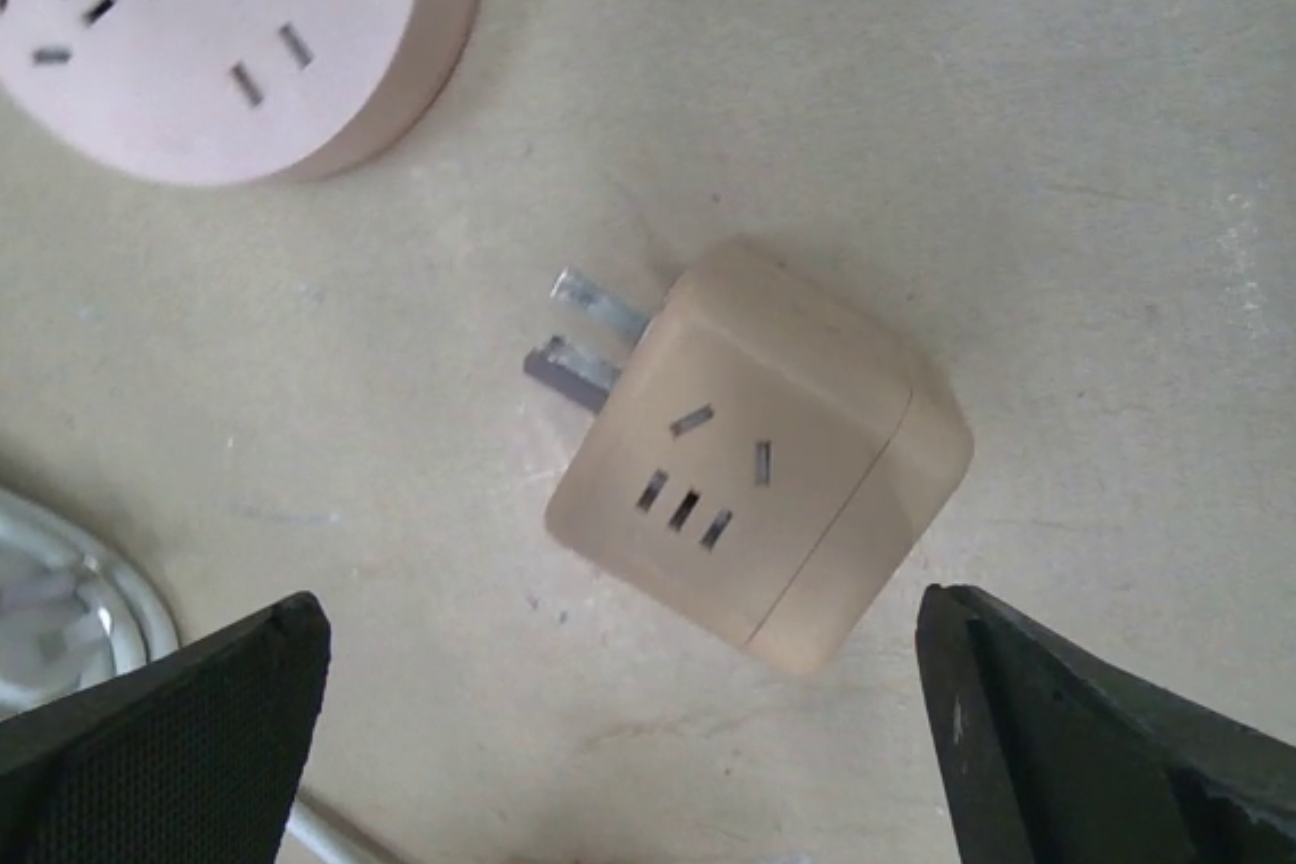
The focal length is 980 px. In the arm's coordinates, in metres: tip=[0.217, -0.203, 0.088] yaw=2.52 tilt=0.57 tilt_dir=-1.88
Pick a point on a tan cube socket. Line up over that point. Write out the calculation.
Tan cube socket: at (765, 473)
Spot straight below the gripper: (668, 546)
Offset right in the image ≈ 0.016 m
Offset up in the image ≈ 0.014 m
Image right, in the arm's axes = (cos(yaw), sin(yaw)) = (cos(2.52), sin(2.52)) = (-0.813, 0.582)
Image up, in the arm's axes = (-sin(yaw), cos(yaw)) = (-0.582, -0.813)
Move = offset right × image right + offset up × image up = 0.016 × (-0.813, 0.582) + 0.014 × (-0.582, -0.813) = (-0.021, -0.002) m
Goal = tip + move = (0.217, -0.203) + (-0.021, -0.002) = (0.196, -0.205) m
Distance to move = √((-0.021)² + (-0.002)²) = 0.021 m
Lined up to begin with (within 0.02 m)? 0.021 ≥ 0.02, so no
